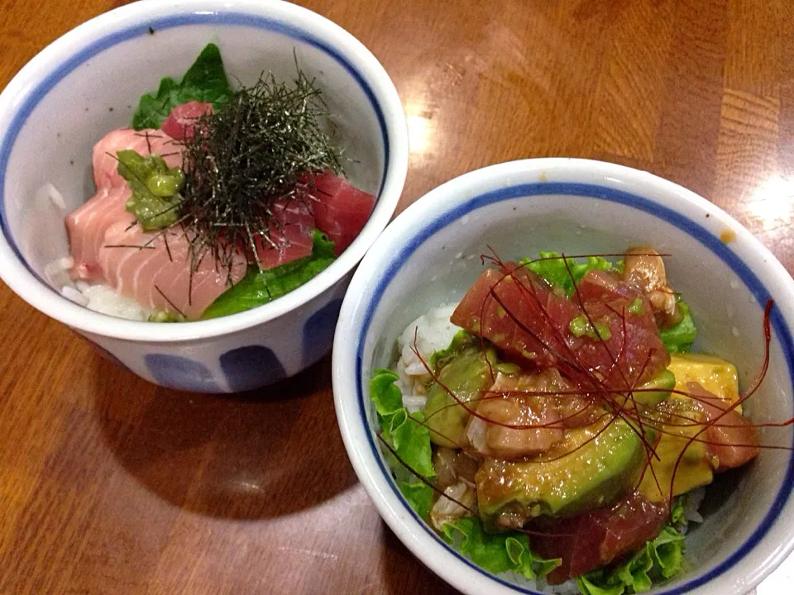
The depth at the avocado slice at (564,474) is 24.9 cm.
The depth at the tuna sashimi slice at (165,271) is 30.0 cm.
The depth at the surface at (741,64) is 40.0 cm.
The depth at the surface at (241,59) is 33.3 cm.
